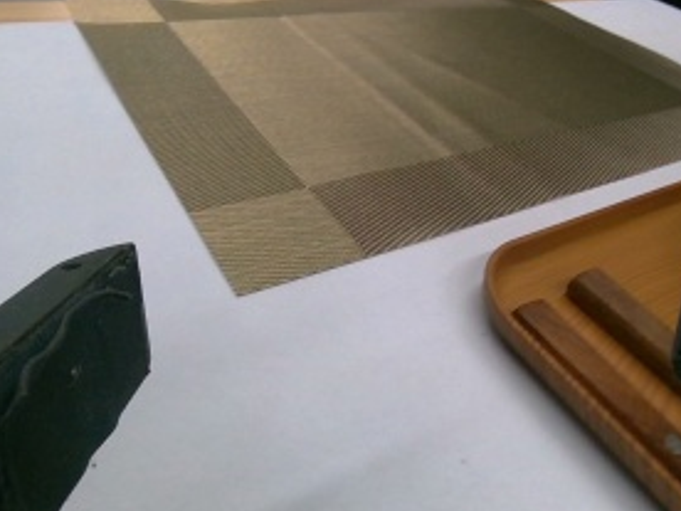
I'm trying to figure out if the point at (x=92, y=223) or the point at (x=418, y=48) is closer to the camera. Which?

point at (x=92, y=223)

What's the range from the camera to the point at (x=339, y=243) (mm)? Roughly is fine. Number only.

221

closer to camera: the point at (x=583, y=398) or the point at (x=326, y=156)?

point at (x=583, y=398)

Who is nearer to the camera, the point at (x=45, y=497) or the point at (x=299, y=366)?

point at (x=45, y=497)

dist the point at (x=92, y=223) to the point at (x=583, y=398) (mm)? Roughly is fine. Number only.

184

